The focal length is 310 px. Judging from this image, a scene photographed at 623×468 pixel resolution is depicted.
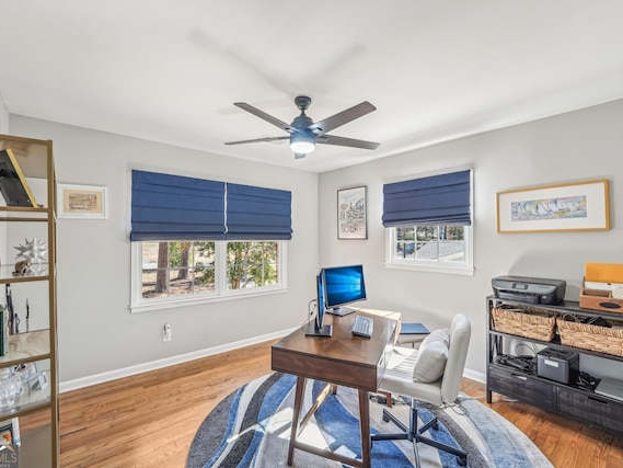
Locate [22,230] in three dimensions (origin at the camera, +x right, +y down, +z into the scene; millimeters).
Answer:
(-2462, -27, 2510)

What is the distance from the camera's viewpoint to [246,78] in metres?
2.01

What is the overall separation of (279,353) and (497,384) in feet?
6.64

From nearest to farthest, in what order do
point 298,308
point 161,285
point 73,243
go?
1. point 73,243
2. point 161,285
3. point 298,308

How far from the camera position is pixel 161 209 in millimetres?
3238

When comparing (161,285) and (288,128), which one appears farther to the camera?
(161,285)

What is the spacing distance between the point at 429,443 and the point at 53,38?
324 cm

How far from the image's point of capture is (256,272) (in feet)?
13.9

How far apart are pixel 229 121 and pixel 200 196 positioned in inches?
45.2

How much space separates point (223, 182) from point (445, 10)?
9.50 ft

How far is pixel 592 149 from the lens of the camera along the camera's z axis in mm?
2539

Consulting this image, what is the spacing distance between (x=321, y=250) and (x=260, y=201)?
4.33 feet

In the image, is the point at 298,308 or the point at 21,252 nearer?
the point at 21,252

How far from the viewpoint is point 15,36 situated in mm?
1574

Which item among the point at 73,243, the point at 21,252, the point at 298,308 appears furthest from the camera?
the point at 298,308

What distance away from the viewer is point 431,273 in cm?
352

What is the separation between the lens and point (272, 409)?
98.3 inches

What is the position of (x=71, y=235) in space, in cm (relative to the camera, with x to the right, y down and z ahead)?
(-223, 1, 276)

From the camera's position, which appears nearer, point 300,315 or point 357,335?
point 357,335

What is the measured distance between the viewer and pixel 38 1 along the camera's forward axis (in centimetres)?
135

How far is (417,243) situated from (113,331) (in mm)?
3436

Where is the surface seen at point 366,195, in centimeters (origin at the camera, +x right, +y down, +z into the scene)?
(73, -52, 420)

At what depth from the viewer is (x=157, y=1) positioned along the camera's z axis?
1.36 m
